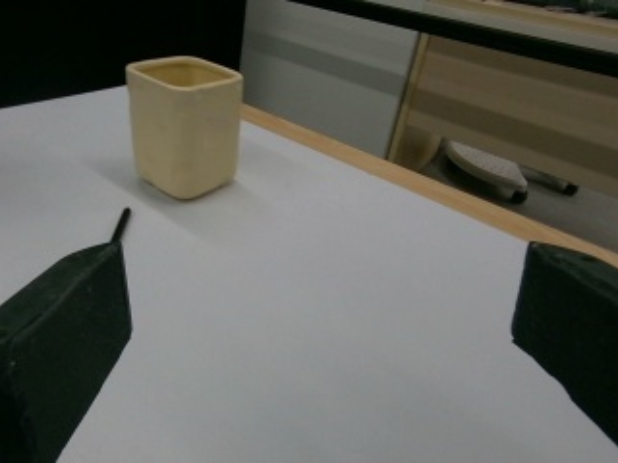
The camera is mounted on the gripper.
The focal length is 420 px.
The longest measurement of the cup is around 13.9 cm.
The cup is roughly 9.7 cm across.
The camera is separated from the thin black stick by 36.6 cm.
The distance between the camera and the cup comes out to 33.4 cm.
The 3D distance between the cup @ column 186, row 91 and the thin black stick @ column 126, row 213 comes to 11.7 cm.
